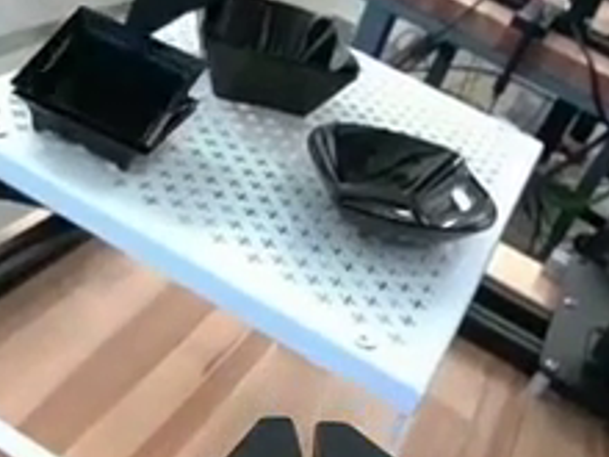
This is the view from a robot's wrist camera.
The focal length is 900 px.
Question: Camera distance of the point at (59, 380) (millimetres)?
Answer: 473 millimetres

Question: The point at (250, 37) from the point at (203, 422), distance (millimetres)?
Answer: 209 millimetres

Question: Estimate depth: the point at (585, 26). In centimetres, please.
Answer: 162.1 centimetres

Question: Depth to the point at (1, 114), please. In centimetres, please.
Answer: 37.0 centimetres

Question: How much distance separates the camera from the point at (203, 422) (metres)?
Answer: 0.488 metres

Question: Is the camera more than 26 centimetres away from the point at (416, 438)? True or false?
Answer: True

